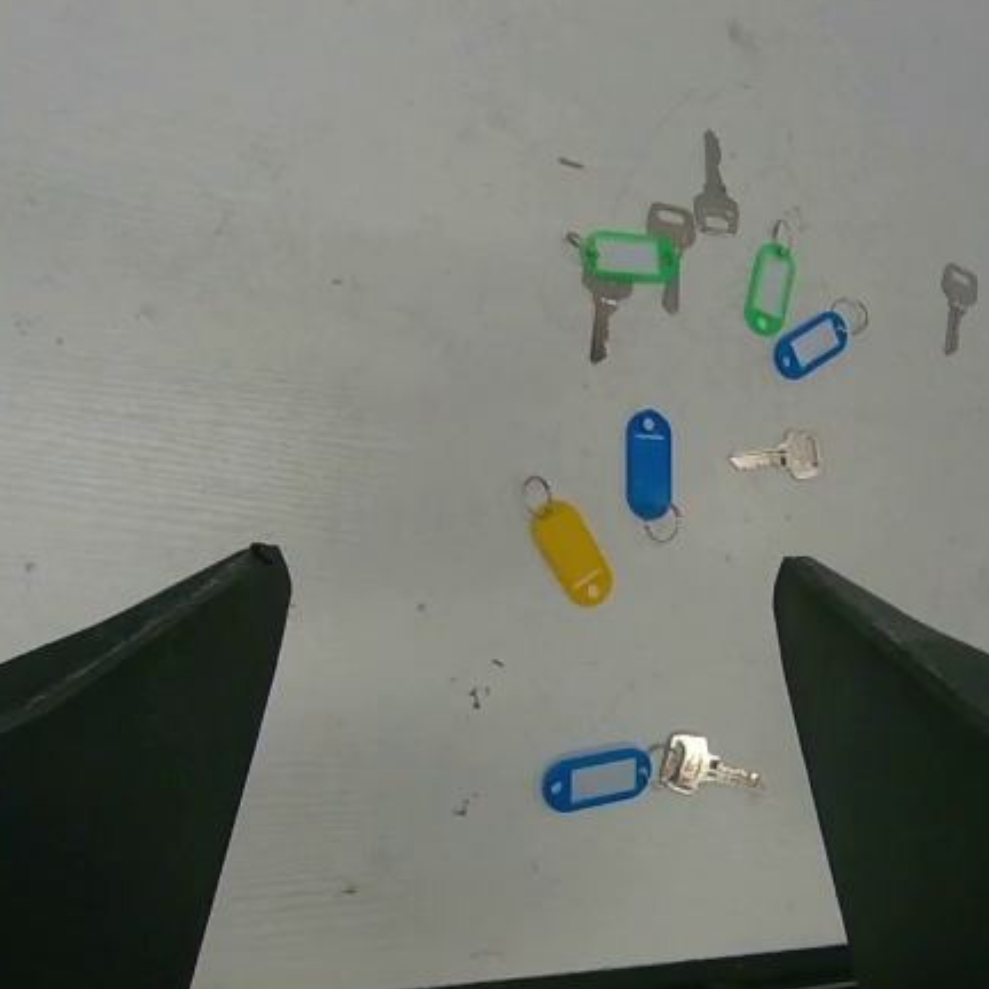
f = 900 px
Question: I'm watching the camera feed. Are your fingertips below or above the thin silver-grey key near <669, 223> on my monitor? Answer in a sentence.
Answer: In the photo, the fingertips are below the thin silver-grey key near <669, 223>.

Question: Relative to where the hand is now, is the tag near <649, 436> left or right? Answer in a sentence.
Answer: To bring the tool in line with the tag near <649, 436>, nudge it right.

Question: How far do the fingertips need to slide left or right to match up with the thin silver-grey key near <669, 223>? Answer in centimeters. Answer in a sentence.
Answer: The lateral move that lines the hand up with the thin silver-grey key near <669, 223> is 5.4cm right.

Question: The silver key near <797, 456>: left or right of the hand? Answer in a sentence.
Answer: To grasp the silver key near <797, 456>, the jaws have to slide right.

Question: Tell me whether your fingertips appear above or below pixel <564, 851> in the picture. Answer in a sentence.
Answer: The fingertips appear above pixel <564, 851> in the picture.

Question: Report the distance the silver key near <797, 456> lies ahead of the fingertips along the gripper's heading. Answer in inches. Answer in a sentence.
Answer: Measured along the approach axis, the fingertips are short of the silver key near <797, 456> by 7.9in.

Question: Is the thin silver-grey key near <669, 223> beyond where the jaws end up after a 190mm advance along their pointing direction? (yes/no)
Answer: Yes.

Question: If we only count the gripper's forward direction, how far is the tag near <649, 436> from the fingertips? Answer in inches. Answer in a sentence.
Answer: For the fingertips to be even with the tag near <649, 436>, the arm must advance 7.3in.

